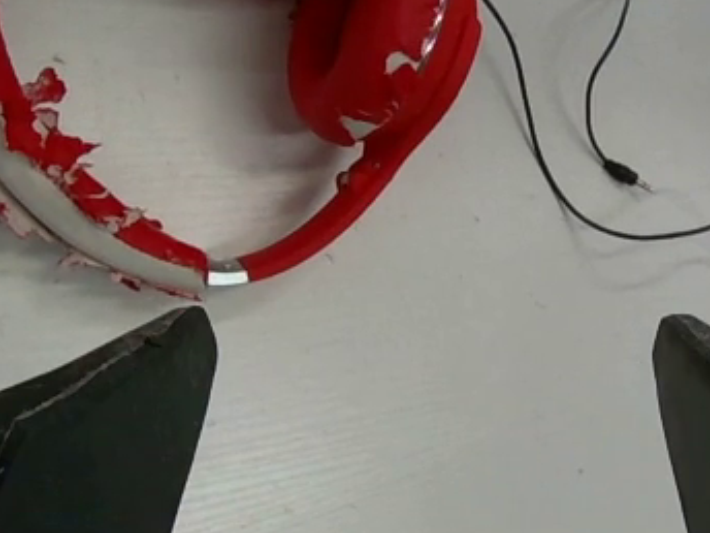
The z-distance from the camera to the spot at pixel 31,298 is eleven inches.
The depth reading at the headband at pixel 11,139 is ten inches.
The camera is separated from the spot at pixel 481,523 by fourteen inches.
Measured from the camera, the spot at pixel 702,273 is eighteen inches away.
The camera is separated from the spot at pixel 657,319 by seventeen inches.
